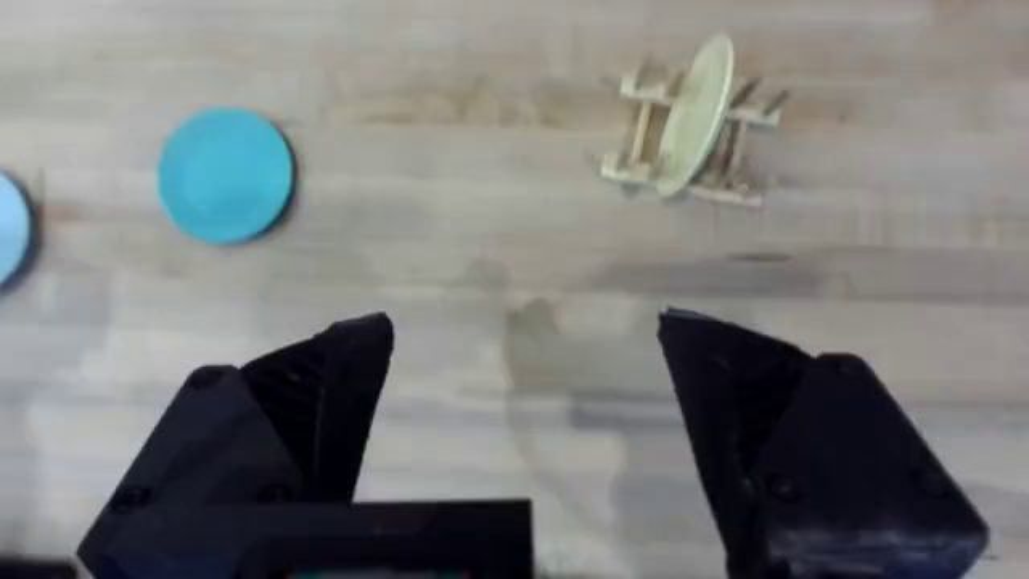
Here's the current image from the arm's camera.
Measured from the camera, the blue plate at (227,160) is 49.4 cm away.
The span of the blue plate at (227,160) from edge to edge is 11.5 cm.
